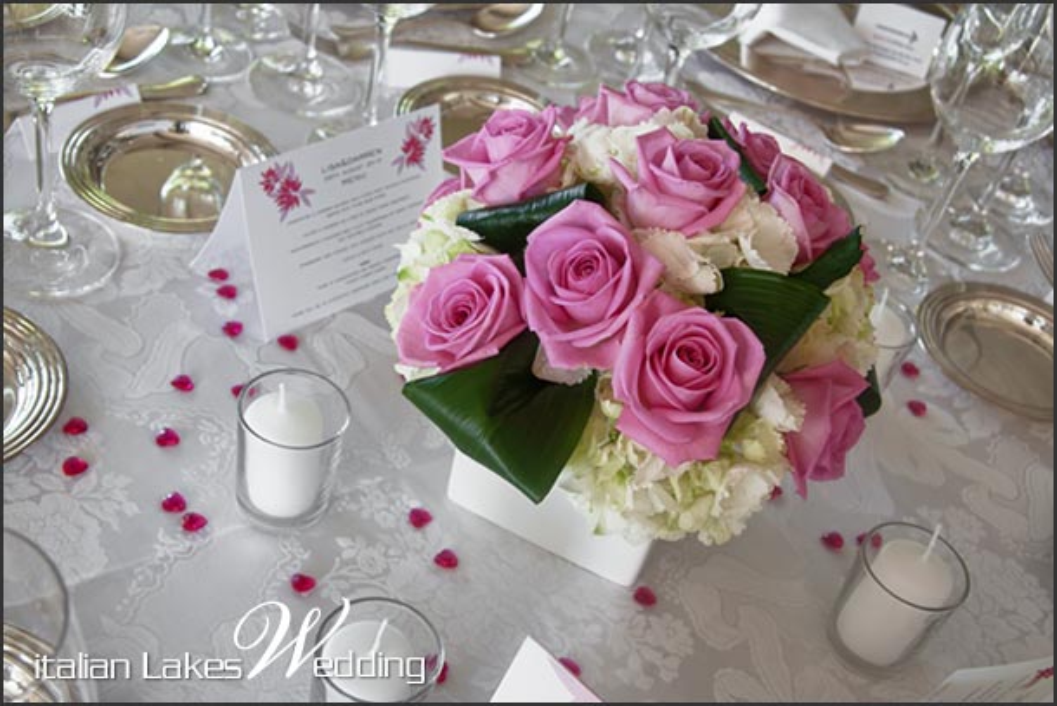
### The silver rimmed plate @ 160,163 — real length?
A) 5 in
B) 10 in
A)

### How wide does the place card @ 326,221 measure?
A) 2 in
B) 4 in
B)

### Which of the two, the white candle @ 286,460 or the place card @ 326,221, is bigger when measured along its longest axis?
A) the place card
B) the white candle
A)

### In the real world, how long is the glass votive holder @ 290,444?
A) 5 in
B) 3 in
B)

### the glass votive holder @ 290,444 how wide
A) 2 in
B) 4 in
A)

